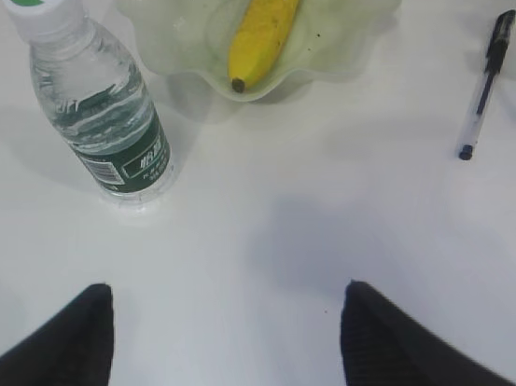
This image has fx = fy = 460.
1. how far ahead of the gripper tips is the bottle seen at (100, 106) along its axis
About 5.6 in.
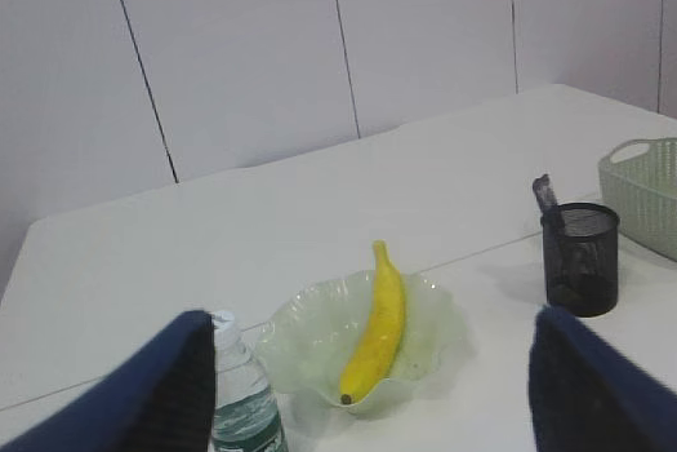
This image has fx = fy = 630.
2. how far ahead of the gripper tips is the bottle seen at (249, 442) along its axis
About 11.8 in.
